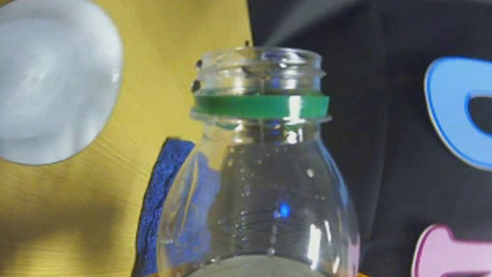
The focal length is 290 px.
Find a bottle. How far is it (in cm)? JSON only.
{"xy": [257, 237], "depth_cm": 7.9}
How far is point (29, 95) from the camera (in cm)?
12.2
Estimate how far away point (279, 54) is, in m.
0.071
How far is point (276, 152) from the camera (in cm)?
7.9
